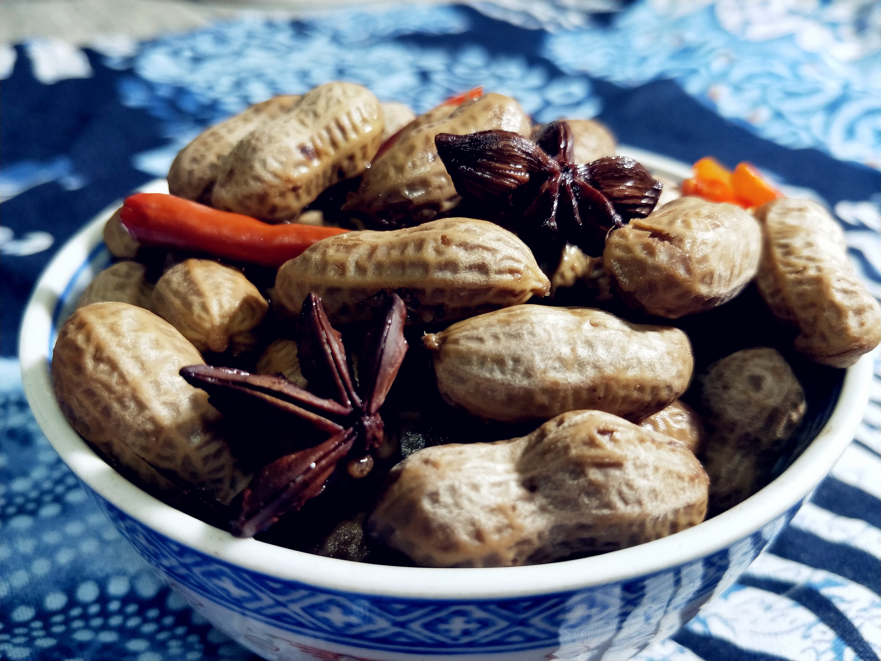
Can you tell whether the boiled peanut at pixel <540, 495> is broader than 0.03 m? no
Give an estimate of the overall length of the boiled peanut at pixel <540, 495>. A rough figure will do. It's about 0.04 m long.
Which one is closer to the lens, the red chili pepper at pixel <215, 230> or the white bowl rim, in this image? The white bowl rim is the nearer one.
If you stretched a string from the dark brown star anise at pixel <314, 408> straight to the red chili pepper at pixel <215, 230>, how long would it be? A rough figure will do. It's about 0.04 m.
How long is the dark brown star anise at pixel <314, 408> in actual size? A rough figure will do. It's 0.04 m long.
